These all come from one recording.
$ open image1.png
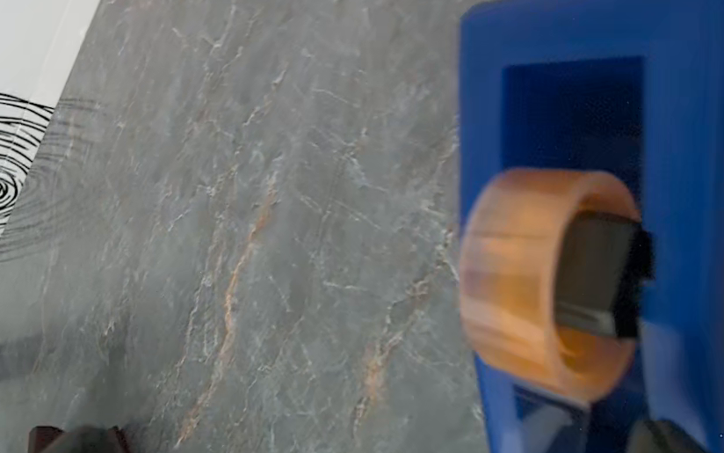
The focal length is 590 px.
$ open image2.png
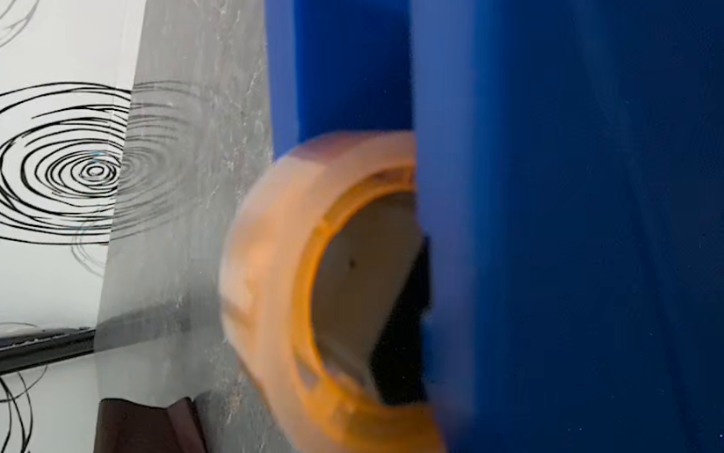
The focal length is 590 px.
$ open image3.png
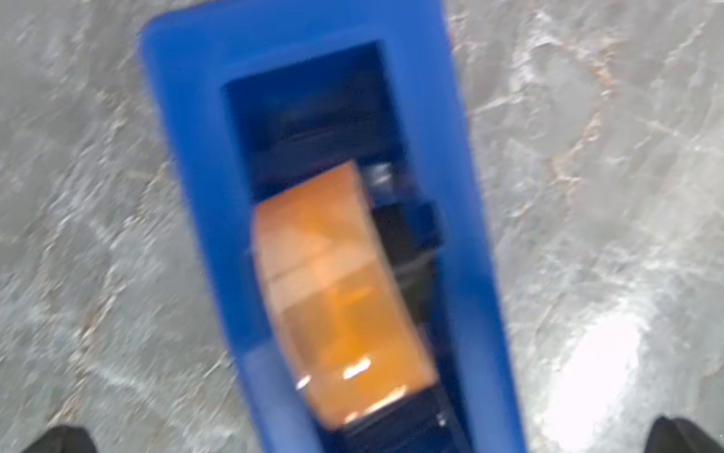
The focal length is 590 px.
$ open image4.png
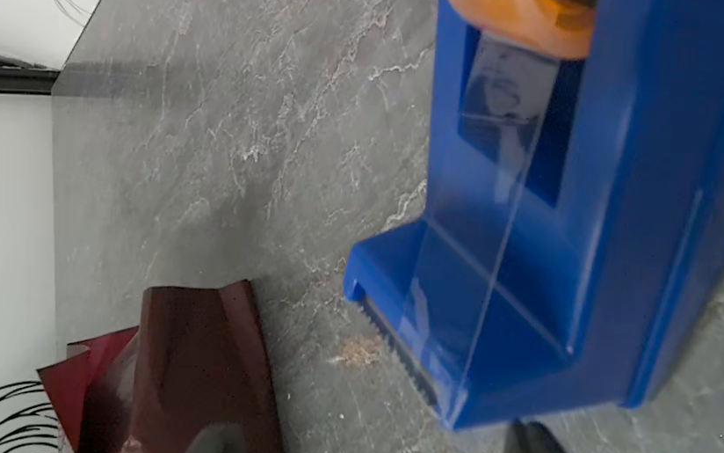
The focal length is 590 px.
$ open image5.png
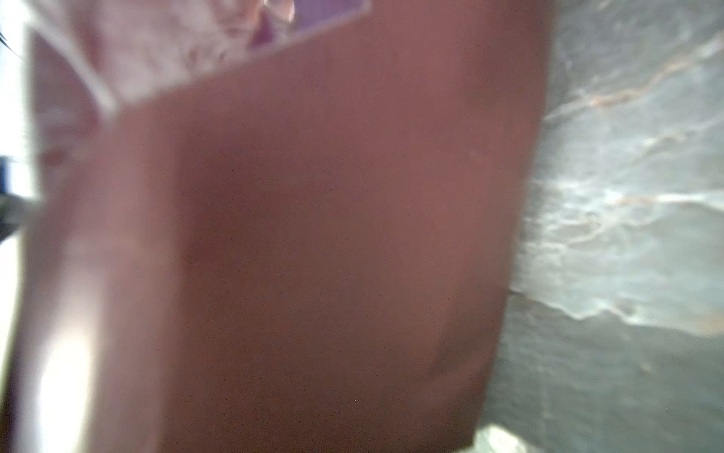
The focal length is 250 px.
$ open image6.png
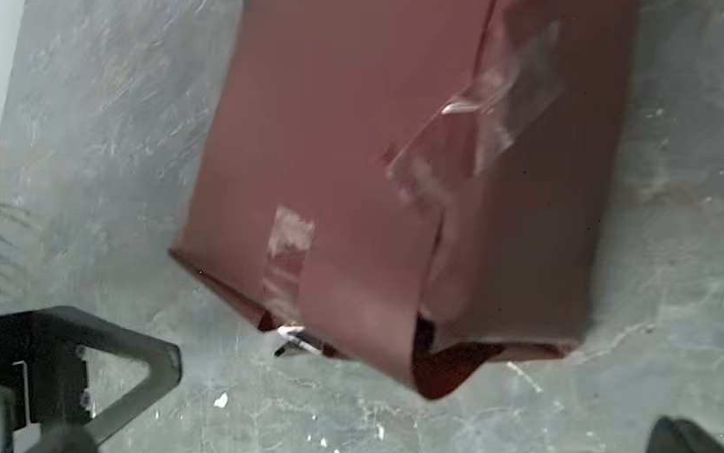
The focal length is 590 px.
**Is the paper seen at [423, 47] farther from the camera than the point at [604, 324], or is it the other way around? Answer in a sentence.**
The point at [604, 324] is farther.

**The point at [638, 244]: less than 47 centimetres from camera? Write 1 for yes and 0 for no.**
1

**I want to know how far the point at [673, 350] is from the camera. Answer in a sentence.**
The depth is 19.1 centimetres.

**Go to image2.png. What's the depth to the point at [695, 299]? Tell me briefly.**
Close to 6.7 centimetres.

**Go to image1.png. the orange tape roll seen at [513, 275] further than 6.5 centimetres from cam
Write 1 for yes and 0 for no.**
1

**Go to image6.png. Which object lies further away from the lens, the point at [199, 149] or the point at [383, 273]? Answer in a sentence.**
The point at [199, 149] is more distant.

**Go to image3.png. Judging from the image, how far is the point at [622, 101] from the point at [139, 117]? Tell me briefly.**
Straight line: 14.7 centimetres.

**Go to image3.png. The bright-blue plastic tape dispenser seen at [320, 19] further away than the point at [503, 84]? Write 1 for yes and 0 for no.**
0

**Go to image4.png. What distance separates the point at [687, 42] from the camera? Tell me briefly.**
Maybe 8.8 centimetres.

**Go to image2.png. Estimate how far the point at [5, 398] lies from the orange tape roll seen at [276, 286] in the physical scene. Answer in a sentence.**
The distance is about 111.8 centimetres.

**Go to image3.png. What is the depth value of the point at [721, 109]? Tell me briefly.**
17.9 centimetres.

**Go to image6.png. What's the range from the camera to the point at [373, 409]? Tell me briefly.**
About 27.0 centimetres from the camera.

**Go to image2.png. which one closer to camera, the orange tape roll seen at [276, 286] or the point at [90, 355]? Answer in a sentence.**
That would be the orange tape roll seen at [276, 286].

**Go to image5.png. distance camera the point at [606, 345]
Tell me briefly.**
About 5.0 centimetres from the camera.

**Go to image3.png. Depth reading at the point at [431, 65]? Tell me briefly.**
Approximately 10.7 centimetres.

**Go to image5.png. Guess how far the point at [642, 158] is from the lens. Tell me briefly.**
About 4.9 centimetres from the camera.

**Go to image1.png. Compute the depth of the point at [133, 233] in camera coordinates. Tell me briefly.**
43.1 centimetres from the camera.

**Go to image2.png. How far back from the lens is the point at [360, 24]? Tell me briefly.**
Looks like 8.7 centimetres.

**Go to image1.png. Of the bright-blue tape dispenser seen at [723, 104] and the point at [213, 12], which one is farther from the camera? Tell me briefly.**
Farther: the point at [213, 12]

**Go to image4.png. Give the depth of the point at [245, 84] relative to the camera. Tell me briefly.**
Somewhere near 33.6 centimetres.

